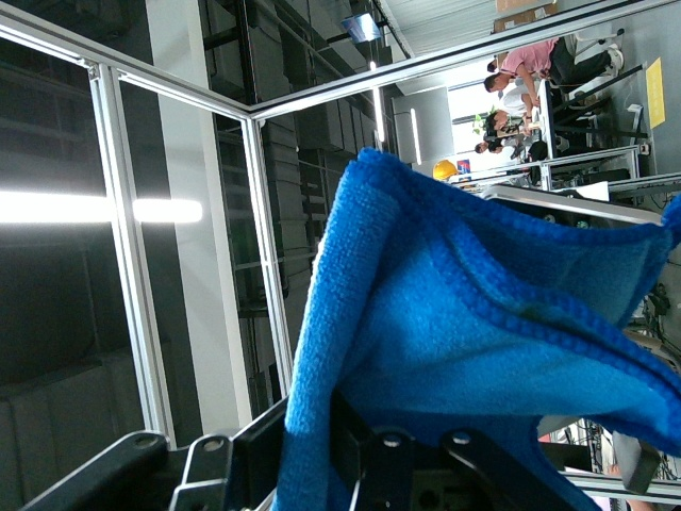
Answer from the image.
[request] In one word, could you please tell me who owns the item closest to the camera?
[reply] Unknown
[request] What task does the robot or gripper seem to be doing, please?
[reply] It seems to be picking up or handling a blue cloth.
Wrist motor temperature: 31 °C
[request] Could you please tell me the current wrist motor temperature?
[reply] The wrist motor temperature is 31 °C.
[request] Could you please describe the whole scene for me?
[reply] The view is turned sideways and shows a blue cloth held up by a dark gripper, with a metal frame around the workspace. Several people are in the bright background on the upper right, near tables and equipment. Beyond the frame on the left it is darker, with a pale column and a bright strip of light.
[request] Out of the cloth seen at [478, 319] and the spot at [67, 54], which is closer in? Return JSON.
[reply] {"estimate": "cloth seen at [478, 319]"}
